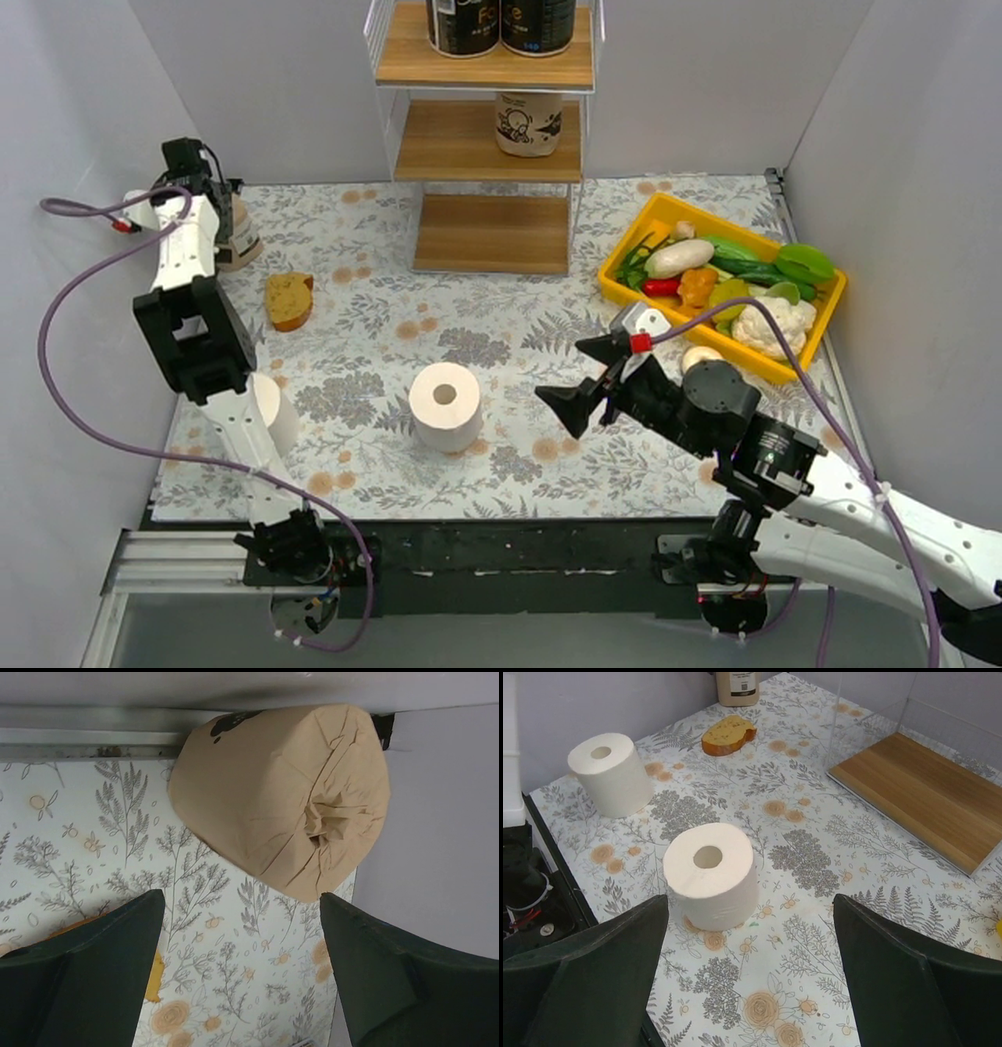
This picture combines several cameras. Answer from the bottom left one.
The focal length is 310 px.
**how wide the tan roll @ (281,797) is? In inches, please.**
3.8 in wide.

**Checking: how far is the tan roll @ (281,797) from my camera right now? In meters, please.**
I'd estimate 0.150 m.

